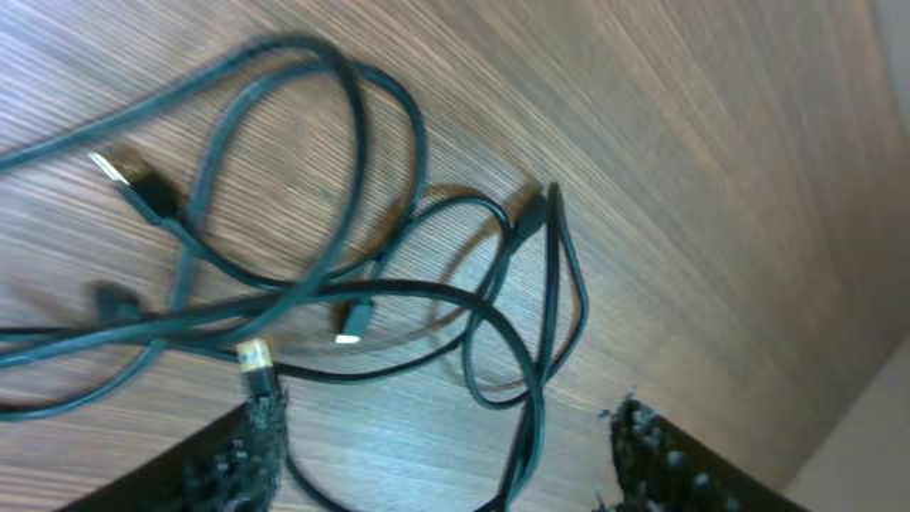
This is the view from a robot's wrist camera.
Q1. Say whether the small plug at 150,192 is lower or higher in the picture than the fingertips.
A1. higher

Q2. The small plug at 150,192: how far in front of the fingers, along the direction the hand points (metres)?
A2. 0.104 m

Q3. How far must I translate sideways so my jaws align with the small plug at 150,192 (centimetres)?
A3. 12.2 cm to the left

